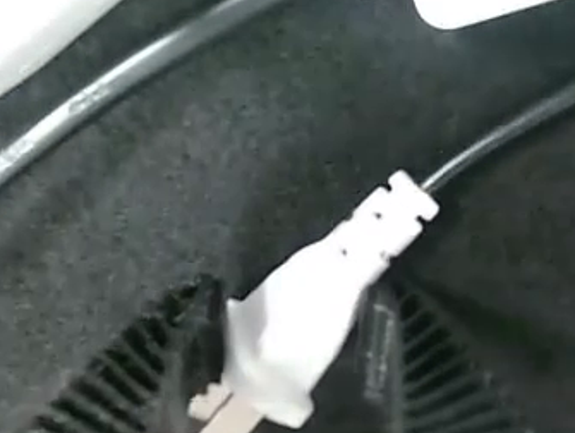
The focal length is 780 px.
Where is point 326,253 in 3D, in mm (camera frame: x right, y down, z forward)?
(6, 6, 117)

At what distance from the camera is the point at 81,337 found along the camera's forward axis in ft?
0.431

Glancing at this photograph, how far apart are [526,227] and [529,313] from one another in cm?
1.3

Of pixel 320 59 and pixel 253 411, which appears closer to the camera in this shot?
pixel 320 59

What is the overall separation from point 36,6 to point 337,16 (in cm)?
3.9

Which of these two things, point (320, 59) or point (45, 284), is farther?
point (45, 284)

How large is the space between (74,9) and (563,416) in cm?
9.2

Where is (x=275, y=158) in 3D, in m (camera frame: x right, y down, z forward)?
(-0.002, -0.008, 0.114)

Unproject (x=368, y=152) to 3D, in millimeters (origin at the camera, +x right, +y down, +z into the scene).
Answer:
(12, -9, 111)

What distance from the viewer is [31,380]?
136mm

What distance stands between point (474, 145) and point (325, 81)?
2.3cm

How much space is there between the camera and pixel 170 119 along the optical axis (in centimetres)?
11.5

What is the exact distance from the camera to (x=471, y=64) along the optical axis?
104mm

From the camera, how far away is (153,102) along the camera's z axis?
0.115 metres

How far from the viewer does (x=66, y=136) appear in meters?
0.118

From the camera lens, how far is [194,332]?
11.2cm

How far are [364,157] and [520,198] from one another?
0.023 metres

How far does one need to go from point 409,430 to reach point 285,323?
3.2 centimetres

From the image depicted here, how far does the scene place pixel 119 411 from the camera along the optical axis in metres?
0.094

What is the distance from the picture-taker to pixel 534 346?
0.382 ft

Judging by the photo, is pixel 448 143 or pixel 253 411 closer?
pixel 448 143
